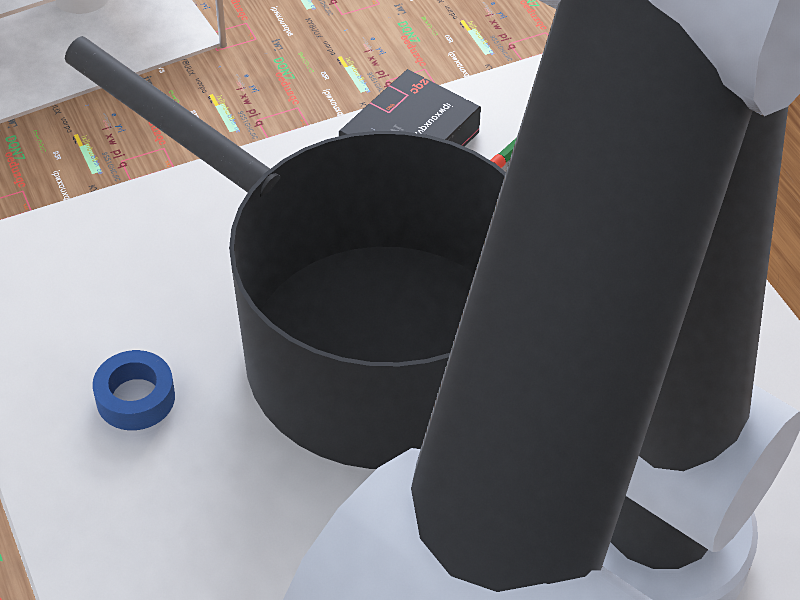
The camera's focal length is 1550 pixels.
The actual distance between the spot at pixel x=465, y=73 and the pot seen at x=339, y=269 is close to 123 centimeters.
Of the spot at pixel x=737, y=582 and the pot seen at x=339, y=269, the one sitting further away is the pot seen at x=339, y=269.
Measured from the camera, the spot at pixel x=516, y=595 is 50 centimeters away.
Comparing the spot at pixel x=465, y=73 with the spot at pixel x=736, y=45, the nearer to the camera is the spot at pixel x=736, y=45.
By my estimate, the spot at pixel x=174, y=521 is 98 centimeters from the camera.
